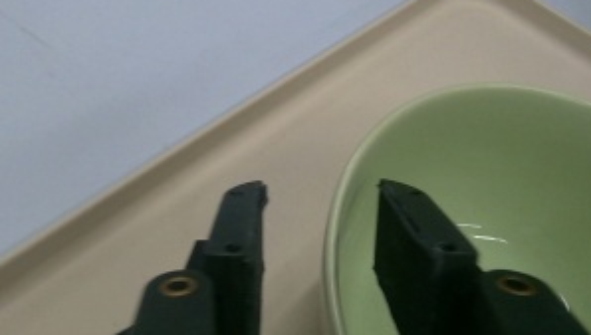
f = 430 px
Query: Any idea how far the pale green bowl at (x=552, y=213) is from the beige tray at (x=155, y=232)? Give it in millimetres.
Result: 137 millimeters
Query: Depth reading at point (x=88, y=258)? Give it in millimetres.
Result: Around 140 millimeters.
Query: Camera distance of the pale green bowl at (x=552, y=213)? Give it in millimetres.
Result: Close to 148 millimeters.
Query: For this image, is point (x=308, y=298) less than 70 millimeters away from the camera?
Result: nope
